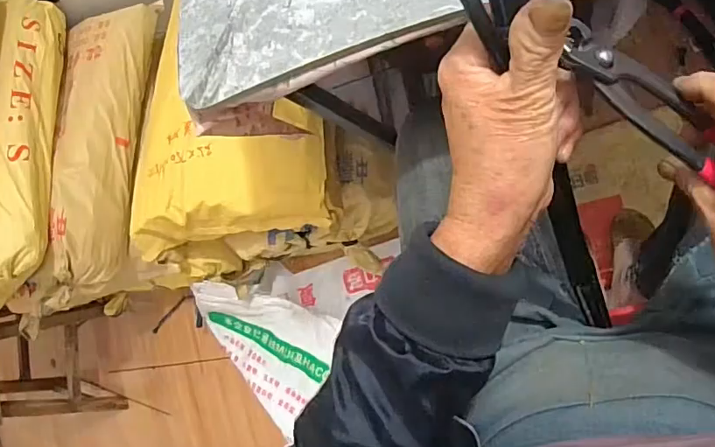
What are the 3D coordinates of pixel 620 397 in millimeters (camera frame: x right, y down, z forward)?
(167, 113, 305)

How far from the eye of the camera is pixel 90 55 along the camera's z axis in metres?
1.063

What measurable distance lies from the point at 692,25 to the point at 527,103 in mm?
1012

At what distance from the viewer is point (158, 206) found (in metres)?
0.998

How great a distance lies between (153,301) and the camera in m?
1.516

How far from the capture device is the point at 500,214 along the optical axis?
9.72 inches

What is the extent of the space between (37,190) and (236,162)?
1.326 ft

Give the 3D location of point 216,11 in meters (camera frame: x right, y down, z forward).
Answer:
(-0.127, -0.178, 0.425)

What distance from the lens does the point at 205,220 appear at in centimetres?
98.9

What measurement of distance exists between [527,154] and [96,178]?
0.982 metres

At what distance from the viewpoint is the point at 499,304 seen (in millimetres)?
264

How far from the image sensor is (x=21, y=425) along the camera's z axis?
207.0 centimetres

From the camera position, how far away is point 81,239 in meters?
0.964

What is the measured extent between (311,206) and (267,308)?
1.422ft

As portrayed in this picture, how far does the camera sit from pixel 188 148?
965mm

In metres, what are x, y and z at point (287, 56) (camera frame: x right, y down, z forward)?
(-0.055, -0.123, 0.386)
